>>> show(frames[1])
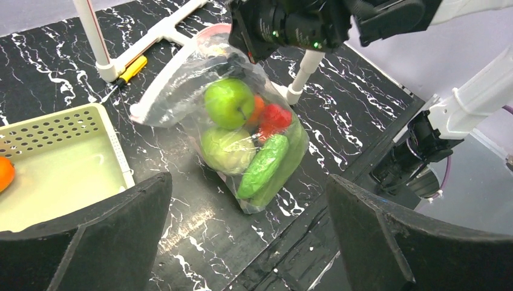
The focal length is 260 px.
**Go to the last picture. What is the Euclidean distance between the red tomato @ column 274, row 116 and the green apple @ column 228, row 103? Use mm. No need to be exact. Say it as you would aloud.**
eighty-nine millimetres

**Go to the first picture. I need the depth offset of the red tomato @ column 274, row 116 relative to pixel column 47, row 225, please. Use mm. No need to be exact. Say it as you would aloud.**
three hundred fifty-seven millimetres

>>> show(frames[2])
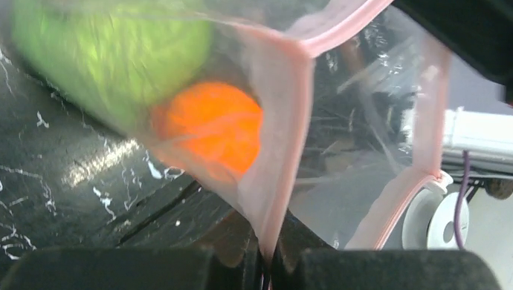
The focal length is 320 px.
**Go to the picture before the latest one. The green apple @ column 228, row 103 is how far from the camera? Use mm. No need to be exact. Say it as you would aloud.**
three hundred eighty-three millimetres

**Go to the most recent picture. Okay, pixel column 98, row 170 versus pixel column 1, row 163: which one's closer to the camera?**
pixel column 1, row 163

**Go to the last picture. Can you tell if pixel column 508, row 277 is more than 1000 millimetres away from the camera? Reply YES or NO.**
YES

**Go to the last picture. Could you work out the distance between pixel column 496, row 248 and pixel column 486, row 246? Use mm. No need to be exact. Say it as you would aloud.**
fifty-five millimetres

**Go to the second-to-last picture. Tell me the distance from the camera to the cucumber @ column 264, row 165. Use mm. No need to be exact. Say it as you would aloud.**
four hundred fifteen millimetres

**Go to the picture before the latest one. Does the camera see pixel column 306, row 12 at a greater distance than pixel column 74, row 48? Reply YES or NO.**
NO

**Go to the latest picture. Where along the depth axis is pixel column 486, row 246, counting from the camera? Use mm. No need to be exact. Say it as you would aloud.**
two thousand fifty-nine millimetres

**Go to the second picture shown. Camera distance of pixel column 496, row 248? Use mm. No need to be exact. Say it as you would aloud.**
two thousand thirty millimetres

